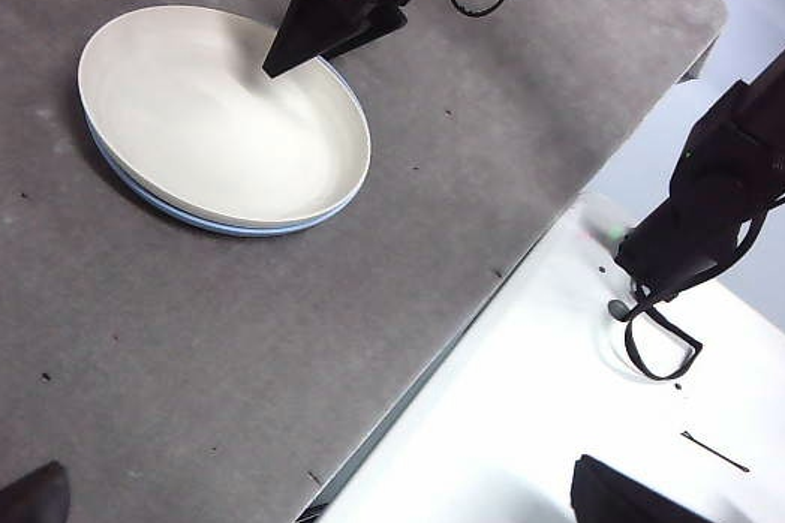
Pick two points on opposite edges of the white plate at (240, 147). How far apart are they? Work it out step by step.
Real size ≈ 20.1 cm
Opposite edges: (85, 48), (360, 185)
Size in the image = √((360 − 85)² + (185 − 48)²) = 307 px
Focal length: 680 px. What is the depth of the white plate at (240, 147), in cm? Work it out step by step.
Depth = focal length × real size ÷ size in the image = 680 × 20.1 ÷ 307 = 44.5 cm
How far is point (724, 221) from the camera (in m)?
0.45
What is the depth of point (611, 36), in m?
0.72
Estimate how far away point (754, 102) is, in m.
0.41
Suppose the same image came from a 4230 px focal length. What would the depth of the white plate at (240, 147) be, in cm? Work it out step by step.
Depth = focal length × real size ÷ size in the image = 4230 × 20.1 ÷ 307 = 276.9 cm
